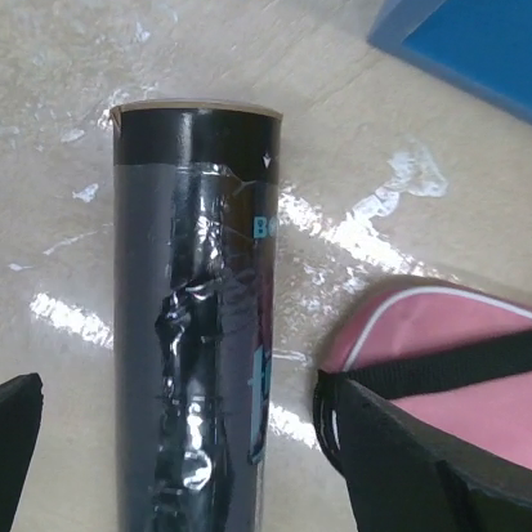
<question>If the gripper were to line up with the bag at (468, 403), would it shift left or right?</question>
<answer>right</answer>
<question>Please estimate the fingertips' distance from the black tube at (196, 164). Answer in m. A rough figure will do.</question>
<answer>around 0.08 metres</answer>
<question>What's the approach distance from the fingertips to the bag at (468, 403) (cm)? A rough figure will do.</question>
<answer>around 3 centimetres</answer>
